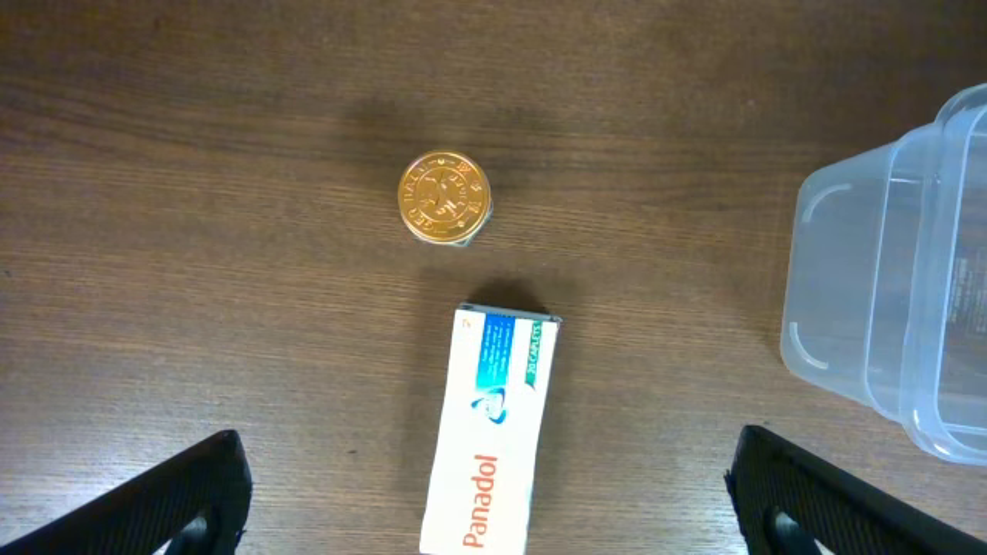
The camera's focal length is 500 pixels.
<question>I need the gold-lidded small jar at the container @ [885, 295]. Do I move it left or right in the picture?</question>
<answer>right</answer>
<question>is the container @ [885, 295] down or up from the gold-lidded small jar in the photo? one word answer</question>
<answer>down</answer>
